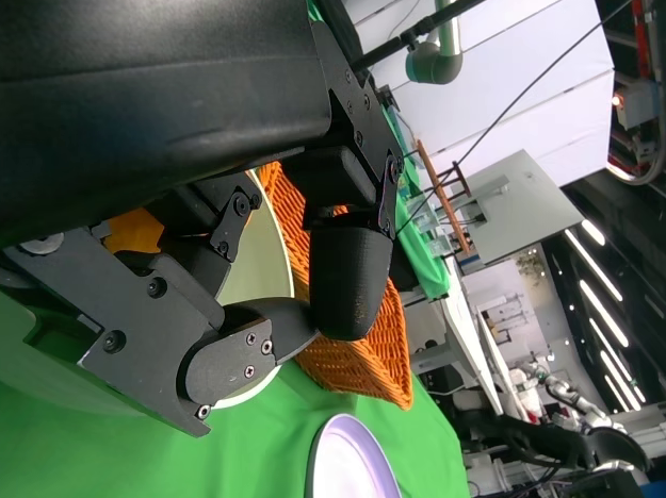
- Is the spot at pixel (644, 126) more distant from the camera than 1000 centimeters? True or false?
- False.
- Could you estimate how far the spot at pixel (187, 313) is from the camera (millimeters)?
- Around 88 millimeters.
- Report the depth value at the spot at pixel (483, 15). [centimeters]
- Around 177.7 centimeters.
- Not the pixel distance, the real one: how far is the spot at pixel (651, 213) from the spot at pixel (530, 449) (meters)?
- Around 3.982 meters.
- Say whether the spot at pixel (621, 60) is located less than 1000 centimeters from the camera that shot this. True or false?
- True.
